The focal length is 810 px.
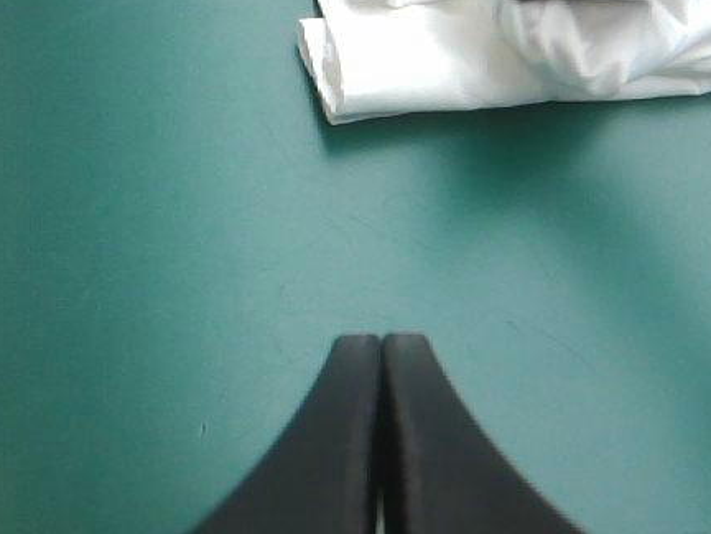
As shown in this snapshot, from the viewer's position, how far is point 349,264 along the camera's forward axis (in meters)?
0.393

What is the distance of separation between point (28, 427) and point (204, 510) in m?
0.080

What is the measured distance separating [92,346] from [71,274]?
0.115ft

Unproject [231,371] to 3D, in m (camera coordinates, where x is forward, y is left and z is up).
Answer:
(0.370, 0.055, -0.046)

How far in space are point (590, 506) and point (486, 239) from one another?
5.07 inches

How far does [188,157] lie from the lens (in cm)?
40.0

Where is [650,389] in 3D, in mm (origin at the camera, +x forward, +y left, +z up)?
(393, -140, -58)

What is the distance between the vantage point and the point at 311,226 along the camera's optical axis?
397 mm

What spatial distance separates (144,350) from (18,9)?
19.2 centimetres

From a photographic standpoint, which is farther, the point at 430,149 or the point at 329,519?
the point at 430,149

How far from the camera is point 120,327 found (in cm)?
37.1

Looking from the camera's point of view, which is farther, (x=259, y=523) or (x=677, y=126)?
(x=677, y=126)

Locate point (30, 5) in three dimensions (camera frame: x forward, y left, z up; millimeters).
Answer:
(415, 167, 135)

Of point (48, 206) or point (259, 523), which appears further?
point (48, 206)

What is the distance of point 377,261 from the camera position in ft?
1.297

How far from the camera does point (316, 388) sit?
0.329ft

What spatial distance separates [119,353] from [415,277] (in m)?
0.139

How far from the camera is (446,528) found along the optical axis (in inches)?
2.86

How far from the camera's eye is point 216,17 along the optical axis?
42.8 centimetres

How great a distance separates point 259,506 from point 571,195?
1.213 ft

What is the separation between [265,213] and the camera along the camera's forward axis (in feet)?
1.299
